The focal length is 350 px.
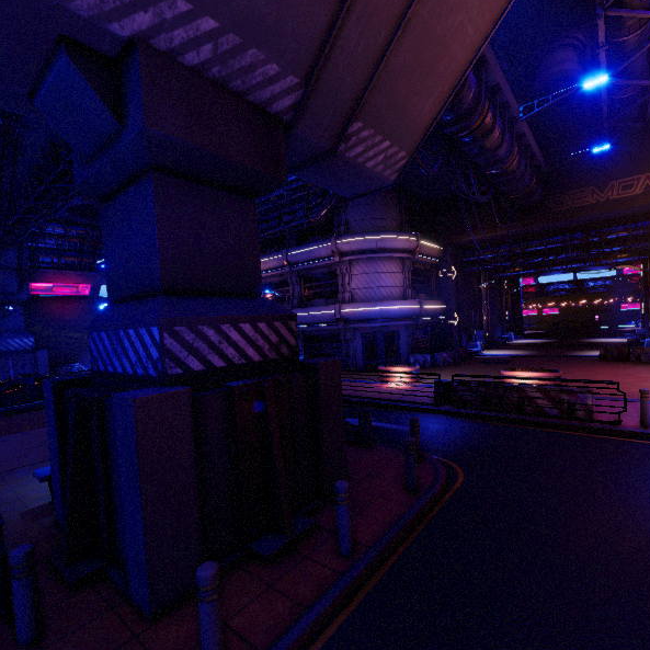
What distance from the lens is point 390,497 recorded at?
6.67m

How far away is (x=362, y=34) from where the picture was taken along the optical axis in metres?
6.76

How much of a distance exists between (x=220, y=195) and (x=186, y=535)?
17.4ft

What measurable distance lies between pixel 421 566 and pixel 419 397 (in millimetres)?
10305

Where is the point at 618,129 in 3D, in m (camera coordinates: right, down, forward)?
(18.00, -11.92, 21.47)

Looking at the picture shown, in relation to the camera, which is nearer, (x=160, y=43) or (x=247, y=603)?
(x=247, y=603)

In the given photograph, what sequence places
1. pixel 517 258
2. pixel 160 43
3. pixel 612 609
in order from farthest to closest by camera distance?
pixel 517 258
pixel 160 43
pixel 612 609

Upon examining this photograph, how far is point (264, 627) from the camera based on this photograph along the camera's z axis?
3.93 m

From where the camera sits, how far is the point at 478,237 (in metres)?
26.8

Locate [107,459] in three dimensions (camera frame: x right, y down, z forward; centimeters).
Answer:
(-318, 199, 516)

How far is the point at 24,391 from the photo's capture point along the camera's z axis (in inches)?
733

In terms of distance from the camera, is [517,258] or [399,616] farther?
[517,258]

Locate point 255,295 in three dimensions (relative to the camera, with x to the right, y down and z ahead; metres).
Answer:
(-1.32, -0.56, 6.80)

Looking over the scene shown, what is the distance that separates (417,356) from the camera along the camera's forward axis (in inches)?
957

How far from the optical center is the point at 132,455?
13.8 feet

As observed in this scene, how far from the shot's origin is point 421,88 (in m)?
8.55

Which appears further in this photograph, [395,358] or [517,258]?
[517,258]

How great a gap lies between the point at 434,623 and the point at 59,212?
28.2 meters

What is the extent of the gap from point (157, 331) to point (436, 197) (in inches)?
1069

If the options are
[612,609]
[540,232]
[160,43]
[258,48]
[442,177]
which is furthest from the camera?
[540,232]

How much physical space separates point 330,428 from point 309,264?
67.5 ft

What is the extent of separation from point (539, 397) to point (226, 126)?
1175 cm

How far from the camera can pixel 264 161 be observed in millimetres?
6566
